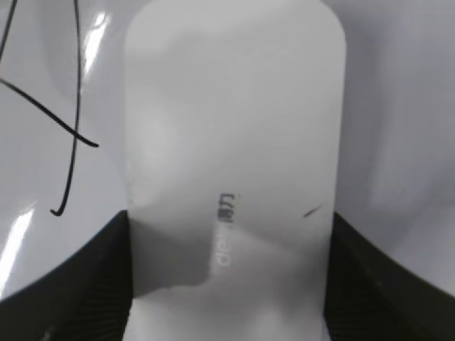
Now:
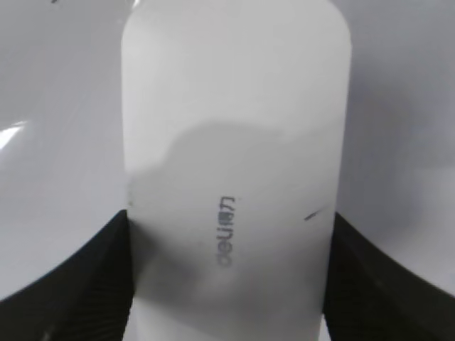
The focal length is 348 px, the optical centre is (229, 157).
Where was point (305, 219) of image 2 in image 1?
moved
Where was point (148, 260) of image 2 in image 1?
moved
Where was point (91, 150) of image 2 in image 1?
hidden
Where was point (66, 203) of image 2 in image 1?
out of view
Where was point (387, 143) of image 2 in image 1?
[395, 215]
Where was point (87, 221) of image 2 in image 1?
out of view
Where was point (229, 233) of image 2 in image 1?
moved
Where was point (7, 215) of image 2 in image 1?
out of view
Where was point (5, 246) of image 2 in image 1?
out of view
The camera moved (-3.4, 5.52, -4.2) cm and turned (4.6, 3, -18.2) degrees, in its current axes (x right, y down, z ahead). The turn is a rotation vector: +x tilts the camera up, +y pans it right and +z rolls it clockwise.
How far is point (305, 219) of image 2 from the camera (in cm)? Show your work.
In image 1: it moved, so can't triangulate
Estimated depth ≈ 9.6 cm
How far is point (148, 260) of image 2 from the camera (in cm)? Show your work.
In image 1: it moved, so can't triangulate
Estimated depth ≈ 10.5 cm
